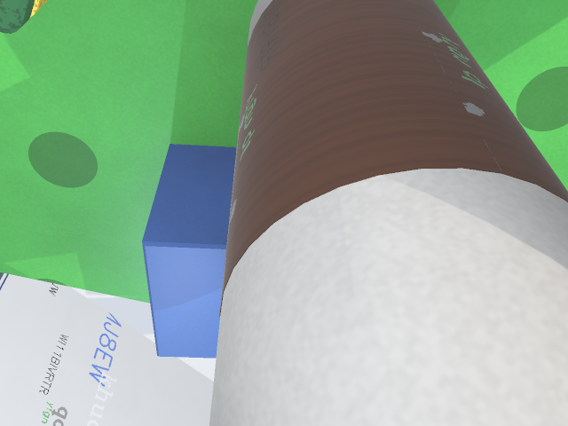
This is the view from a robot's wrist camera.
Which is closest to the camera between pixel (487, 49) and the bottle seen at (386, 232)? Answer: bottle seen at (386, 232)
What's the z-distance of pixel (293, 267) from the camera in millimeters? Answer: 46
how far away is pixel (358, 20) from the camera in this shot
(in millimeters) Answer: 78
What's the depth to pixel (125, 49) in millimeters? Answer: 127
